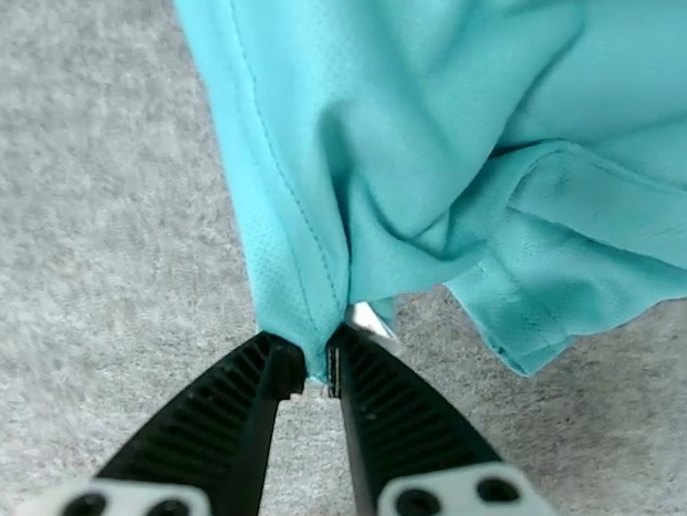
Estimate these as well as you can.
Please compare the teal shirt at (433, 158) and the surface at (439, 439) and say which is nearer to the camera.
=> The surface at (439, 439)
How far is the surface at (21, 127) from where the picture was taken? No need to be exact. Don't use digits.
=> One hundred thirty-nine millimetres
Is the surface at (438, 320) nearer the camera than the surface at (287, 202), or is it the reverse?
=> The surface at (287, 202)
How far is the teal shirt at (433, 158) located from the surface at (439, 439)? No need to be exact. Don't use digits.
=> Sixty-two millimetres
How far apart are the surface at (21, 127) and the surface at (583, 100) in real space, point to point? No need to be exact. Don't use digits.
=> One hundred forty-nine millimetres
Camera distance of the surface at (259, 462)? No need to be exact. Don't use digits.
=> Ninety-seven millimetres
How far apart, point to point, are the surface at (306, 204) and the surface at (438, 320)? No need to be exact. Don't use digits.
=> Eighty-one millimetres
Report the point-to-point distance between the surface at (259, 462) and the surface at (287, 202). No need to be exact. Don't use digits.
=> Fifty-six millimetres
